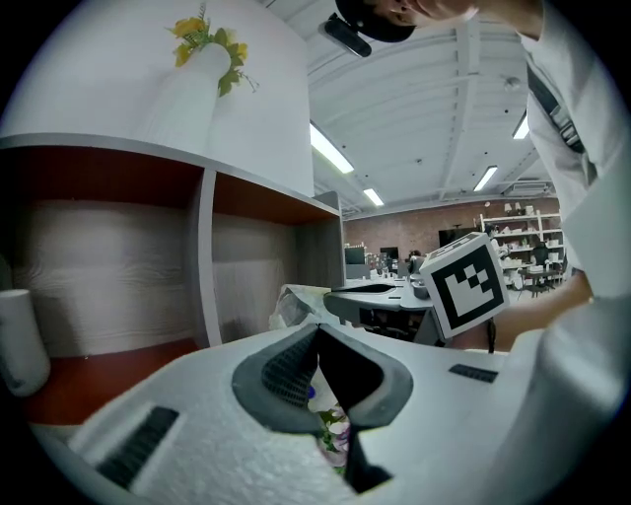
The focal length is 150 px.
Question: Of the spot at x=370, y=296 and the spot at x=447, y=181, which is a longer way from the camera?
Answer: The spot at x=447, y=181.

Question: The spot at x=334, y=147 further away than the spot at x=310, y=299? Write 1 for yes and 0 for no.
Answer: 1

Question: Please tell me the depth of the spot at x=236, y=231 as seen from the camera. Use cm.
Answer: Approx. 25.4 cm.

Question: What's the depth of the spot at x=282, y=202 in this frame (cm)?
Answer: Approx. 21.3 cm.

